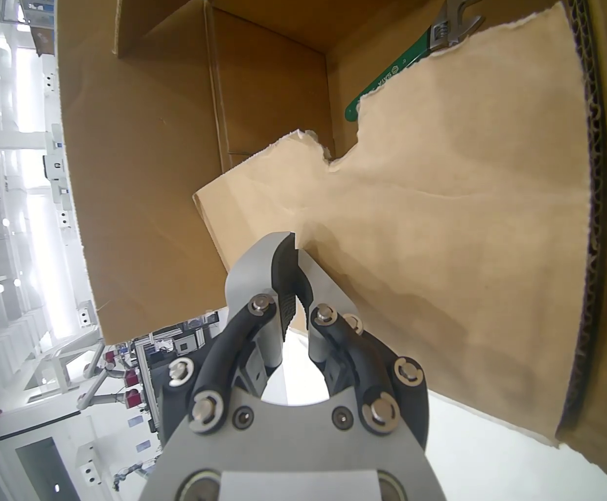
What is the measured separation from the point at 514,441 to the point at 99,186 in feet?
1.48

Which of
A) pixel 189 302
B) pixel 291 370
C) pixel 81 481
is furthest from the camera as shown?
pixel 81 481

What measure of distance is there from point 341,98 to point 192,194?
0.23 metres

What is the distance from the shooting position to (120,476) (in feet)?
11.81

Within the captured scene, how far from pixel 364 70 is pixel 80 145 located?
29.8 centimetres

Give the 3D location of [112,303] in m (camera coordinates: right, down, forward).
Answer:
(-0.159, 0.044, 0.185)

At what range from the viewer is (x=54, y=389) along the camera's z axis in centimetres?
762.7

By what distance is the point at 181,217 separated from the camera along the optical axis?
0.22 meters

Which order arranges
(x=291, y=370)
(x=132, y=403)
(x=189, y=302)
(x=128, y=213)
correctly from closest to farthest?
(x=128, y=213) → (x=189, y=302) → (x=291, y=370) → (x=132, y=403)

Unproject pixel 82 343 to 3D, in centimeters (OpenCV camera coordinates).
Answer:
(-924.5, 389.2, 899.0)

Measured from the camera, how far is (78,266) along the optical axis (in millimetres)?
8135

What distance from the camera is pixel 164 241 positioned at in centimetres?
20.9

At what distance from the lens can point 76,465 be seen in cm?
627.5

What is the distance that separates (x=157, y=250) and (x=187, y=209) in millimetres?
47

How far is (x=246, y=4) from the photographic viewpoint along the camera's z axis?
0.712ft

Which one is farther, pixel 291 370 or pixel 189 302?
pixel 291 370

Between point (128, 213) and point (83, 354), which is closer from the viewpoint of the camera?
point (128, 213)

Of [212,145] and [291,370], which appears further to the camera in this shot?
[291,370]

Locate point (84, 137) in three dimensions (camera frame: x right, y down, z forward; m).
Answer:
(-0.169, -0.088, 0.167)

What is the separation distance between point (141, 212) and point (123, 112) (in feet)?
0.27

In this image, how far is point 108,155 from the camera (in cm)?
17.8

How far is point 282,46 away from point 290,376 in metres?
0.58

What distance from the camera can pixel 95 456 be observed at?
21.680 ft
